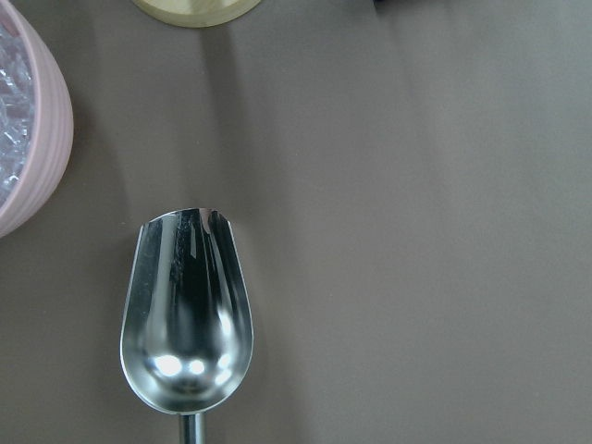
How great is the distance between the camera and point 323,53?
0.34m

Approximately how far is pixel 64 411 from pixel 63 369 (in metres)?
0.04

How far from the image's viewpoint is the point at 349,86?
1.113ft

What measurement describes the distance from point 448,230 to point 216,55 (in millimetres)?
232

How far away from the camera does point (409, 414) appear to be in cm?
33.7

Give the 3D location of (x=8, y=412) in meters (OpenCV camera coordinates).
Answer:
(-0.241, 0.160, 0.356)

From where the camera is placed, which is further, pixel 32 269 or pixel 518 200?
pixel 32 269

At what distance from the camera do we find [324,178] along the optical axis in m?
0.34

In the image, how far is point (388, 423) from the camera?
13.29 inches

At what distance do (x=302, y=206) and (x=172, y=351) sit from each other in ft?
0.48

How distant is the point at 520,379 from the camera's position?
1.088ft

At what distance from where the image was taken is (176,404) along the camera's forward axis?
0.993 ft

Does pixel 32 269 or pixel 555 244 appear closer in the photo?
pixel 555 244

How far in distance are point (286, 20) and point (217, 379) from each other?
0.28 m

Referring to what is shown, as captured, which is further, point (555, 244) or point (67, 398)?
point (67, 398)

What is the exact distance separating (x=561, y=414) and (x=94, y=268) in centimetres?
38.8

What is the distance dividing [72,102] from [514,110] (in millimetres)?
355

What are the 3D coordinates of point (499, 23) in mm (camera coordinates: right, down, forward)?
(157, -154, 333)

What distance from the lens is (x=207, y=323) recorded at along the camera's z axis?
0.32m

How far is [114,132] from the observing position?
13.77 inches

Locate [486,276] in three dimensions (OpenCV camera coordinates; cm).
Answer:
(14.7, 4.3, 33.3)
